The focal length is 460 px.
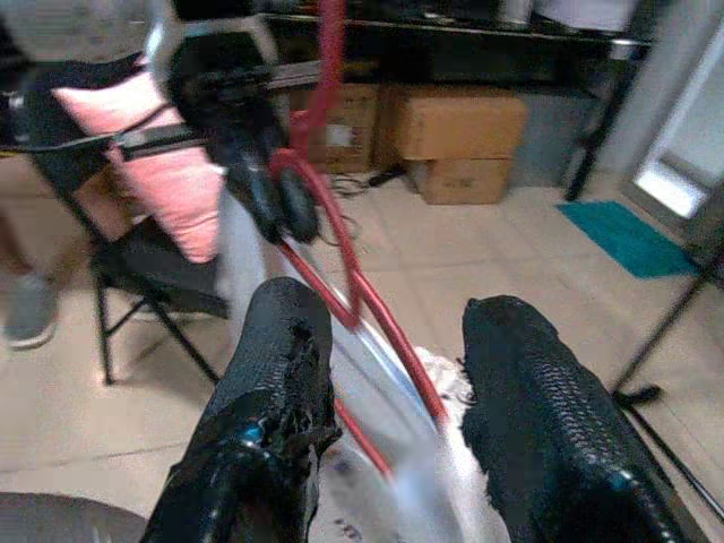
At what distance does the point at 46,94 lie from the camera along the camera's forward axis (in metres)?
0.786

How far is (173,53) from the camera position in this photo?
20.8cm

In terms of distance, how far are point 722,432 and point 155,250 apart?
1.335m

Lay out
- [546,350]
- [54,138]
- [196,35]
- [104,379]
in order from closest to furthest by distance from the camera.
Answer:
[546,350] < [196,35] < [54,138] < [104,379]

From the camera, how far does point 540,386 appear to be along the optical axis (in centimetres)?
6.8

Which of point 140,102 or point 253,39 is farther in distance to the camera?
point 140,102

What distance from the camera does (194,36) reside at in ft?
0.676

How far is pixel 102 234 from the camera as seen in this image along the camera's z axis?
0.824 m

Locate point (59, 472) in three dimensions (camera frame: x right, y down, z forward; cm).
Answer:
(-61.8, 42.4, 93.1)

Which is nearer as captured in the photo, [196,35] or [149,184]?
[196,35]

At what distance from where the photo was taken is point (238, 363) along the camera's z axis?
2.72 inches

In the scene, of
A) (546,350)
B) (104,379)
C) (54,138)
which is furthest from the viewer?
(104,379)

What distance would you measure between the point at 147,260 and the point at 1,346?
1.937 ft

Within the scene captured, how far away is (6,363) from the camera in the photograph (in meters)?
1.115

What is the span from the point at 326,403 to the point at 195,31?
7.65 inches

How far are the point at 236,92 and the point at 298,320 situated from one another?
0.172 metres

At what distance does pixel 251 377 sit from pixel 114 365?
4.034 ft

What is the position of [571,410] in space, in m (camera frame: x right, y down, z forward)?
(0.029, 0.020, 0.062)

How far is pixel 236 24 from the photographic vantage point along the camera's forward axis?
20.7cm

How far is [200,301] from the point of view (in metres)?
0.847

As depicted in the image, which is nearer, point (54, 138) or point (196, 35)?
point (196, 35)

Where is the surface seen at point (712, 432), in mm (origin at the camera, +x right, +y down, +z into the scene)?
(815, 390, 1059)
